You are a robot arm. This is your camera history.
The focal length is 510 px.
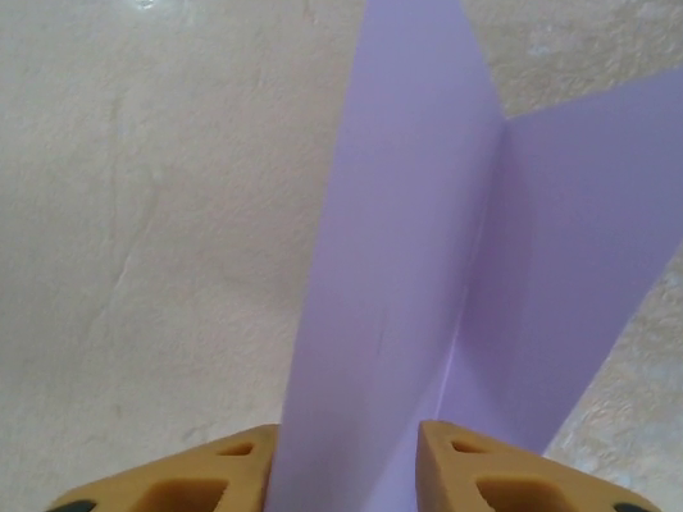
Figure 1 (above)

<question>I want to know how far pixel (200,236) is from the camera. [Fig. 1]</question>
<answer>Pixel (200,236) sits about 6.6 inches away.</answer>
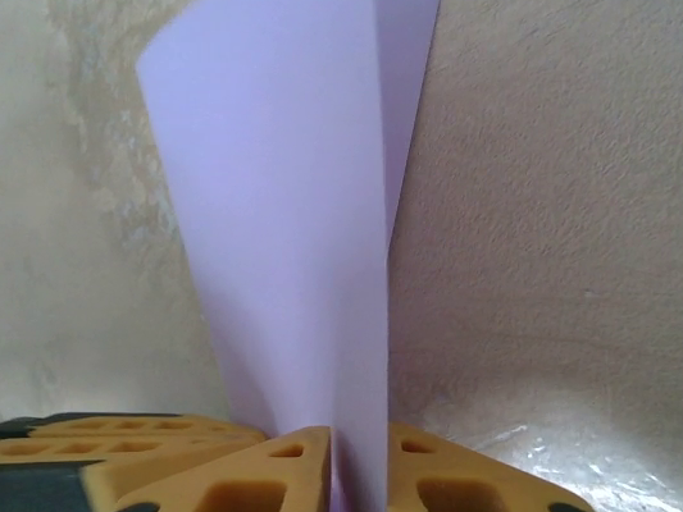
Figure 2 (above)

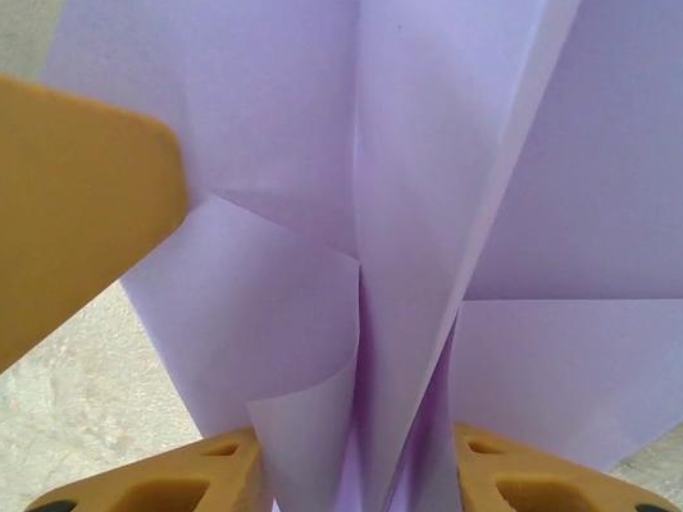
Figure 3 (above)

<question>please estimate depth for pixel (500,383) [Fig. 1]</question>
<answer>Around 6.1 inches.</answer>
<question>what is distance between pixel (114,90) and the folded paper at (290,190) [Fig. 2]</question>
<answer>Approximately 3.7 inches.</answer>
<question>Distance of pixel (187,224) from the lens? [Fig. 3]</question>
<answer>About 3.1 inches.</answer>
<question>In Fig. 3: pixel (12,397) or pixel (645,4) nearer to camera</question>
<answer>Should be pixel (645,4).</answer>
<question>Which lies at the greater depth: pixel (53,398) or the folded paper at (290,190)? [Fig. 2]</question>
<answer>Probably pixel (53,398).</answer>
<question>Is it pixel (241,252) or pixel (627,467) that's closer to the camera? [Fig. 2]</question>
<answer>The closer one is pixel (627,467).</answer>
